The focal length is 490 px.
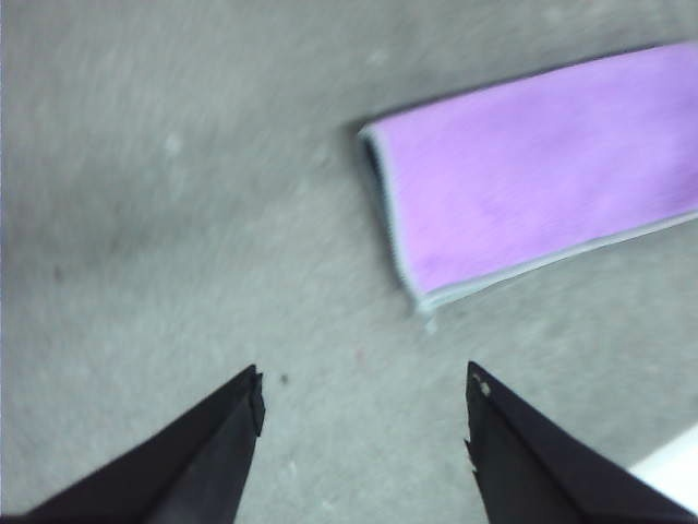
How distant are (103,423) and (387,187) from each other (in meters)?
0.19

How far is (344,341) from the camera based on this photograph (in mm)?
284

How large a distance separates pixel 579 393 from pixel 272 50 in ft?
0.93

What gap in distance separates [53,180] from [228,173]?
3.27 inches

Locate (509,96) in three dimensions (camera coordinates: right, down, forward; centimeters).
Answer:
(8.8, -9.9, 30.0)

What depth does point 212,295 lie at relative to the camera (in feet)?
0.87

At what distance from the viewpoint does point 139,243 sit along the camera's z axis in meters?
0.26

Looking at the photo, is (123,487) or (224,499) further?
(224,499)

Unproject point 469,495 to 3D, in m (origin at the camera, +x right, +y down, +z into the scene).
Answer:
(0.064, 0.142, 0.302)

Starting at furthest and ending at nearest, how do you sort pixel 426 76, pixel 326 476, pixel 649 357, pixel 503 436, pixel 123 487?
pixel 649 357 → pixel 426 76 → pixel 326 476 → pixel 503 436 → pixel 123 487

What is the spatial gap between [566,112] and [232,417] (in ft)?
0.96

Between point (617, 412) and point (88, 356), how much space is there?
1.059 ft

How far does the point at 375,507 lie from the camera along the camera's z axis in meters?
0.29

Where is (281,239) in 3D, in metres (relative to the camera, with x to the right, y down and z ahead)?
(-0.045, -0.012, 0.276)

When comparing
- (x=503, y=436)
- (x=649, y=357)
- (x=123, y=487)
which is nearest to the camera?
(x=123, y=487)

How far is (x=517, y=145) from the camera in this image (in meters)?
0.30

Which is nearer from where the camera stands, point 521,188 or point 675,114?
point 521,188

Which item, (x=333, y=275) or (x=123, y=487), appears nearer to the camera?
(x=123, y=487)

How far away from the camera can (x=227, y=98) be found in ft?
0.89

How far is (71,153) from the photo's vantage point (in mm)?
248

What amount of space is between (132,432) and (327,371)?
10.3 centimetres

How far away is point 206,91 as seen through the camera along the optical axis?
26.7 cm

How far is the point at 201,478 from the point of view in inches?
3.40
